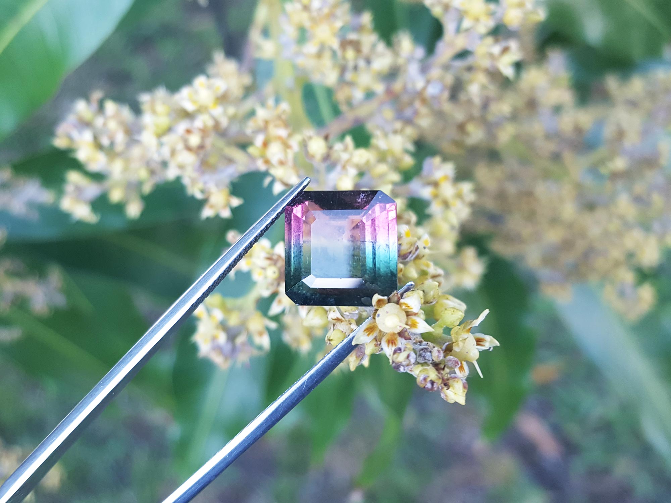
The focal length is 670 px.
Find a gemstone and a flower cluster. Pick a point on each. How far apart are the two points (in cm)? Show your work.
Gemstone: at (341, 246), depth ≈ 6.3 cm
Flower cluster: at (230, 330), depth ≈ 8.8 cm
Gap in the image plane ≈ 1.8 cm
Depth gap = 8.8 − 6.3 = 2.5 cm
Straight-line distance = √(gap in the image plane² + depth gap²) = √(1.8² + 2.5²) = 3.1 cm
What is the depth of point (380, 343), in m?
0.06
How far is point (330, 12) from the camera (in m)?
0.09
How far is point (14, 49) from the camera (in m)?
0.10
